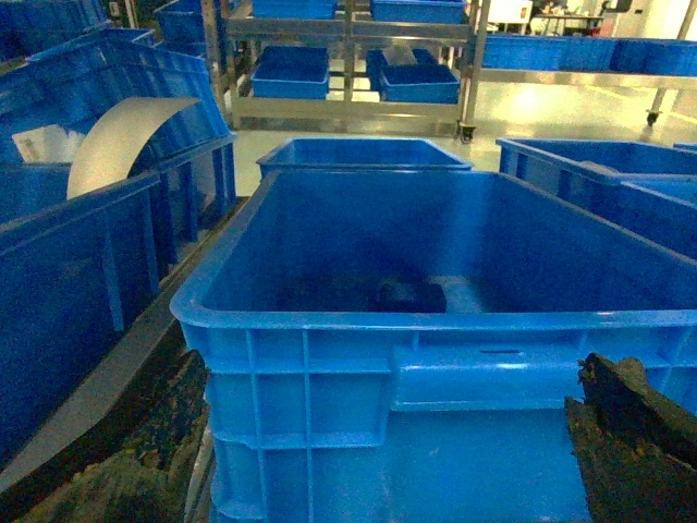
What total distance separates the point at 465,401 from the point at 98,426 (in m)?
0.167

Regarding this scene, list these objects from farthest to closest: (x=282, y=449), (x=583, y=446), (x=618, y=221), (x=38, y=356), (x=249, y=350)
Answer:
(x=618, y=221)
(x=38, y=356)
(x=282, y=449)
(x=249, y=350)
(x=583, y=446)

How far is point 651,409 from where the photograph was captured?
79 mm

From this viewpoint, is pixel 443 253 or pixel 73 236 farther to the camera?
pixel 443 253

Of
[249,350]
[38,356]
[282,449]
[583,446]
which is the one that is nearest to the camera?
[583,446]

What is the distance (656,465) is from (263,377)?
0.172 meters

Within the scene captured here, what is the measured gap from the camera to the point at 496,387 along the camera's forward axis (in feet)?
0.679

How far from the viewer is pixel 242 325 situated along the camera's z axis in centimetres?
19.6

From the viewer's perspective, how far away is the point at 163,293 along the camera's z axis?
0.569 m

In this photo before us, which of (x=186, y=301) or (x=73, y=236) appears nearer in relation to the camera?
(x=186, y=301)

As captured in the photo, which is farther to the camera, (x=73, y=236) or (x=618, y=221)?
(x=618, y=221)

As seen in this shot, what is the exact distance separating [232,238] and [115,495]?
0.876 feet

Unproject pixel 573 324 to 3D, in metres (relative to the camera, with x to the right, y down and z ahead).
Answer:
(0.101, 0.024, 0.206)

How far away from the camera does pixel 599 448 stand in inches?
3.60

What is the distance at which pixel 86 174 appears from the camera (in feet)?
1.736

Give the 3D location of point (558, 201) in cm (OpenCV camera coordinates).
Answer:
(20.2, -7.3, 44.5)

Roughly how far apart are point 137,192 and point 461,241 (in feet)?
1.388

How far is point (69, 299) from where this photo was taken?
1.295ft

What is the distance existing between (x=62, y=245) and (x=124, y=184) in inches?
4.77

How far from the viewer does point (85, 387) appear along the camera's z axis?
38.6 cm

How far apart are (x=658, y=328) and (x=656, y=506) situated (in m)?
0.175

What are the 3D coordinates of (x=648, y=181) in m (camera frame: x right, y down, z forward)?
(0.383, -0.121, 0.579)

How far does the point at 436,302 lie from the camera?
1.601 feet
